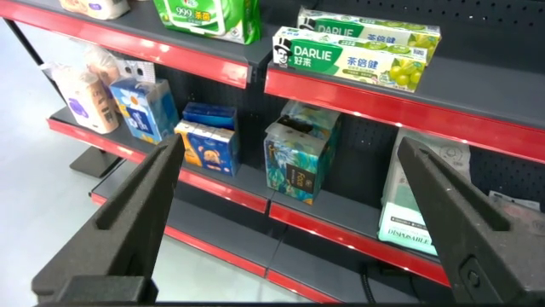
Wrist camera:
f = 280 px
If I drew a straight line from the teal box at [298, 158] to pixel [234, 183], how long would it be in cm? roughly 20.6 cm
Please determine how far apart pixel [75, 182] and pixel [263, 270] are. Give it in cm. roughly 89.4 cm
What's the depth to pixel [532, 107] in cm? roughly 35.6 cm
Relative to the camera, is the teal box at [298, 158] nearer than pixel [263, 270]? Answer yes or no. yes
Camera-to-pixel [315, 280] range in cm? roughly 86.4 cm
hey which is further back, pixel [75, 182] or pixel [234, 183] pixel [75, 182]
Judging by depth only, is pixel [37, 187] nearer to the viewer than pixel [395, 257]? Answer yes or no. no
